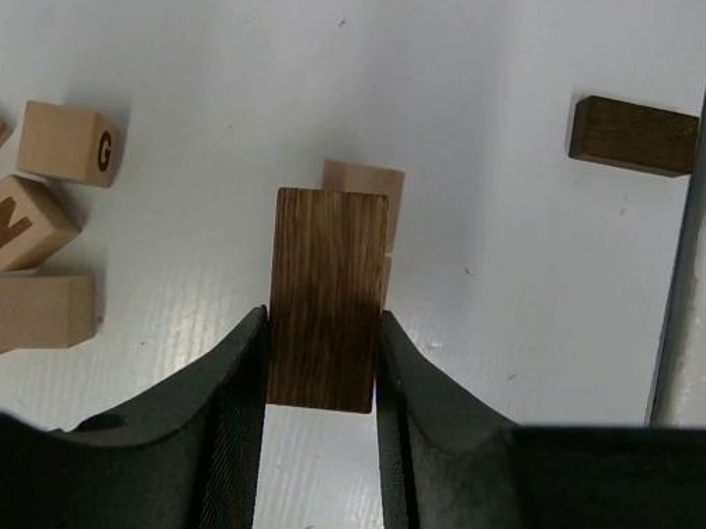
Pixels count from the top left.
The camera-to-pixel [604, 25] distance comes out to 0.28m.
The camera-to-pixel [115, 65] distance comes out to 0.25m.
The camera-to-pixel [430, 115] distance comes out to 0.27m.
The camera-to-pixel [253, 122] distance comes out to 0.26m.
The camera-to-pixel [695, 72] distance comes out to 0.29m.
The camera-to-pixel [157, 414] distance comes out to 0.07m.
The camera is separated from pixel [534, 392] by 0.28m.
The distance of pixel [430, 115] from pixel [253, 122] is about 0.09m.
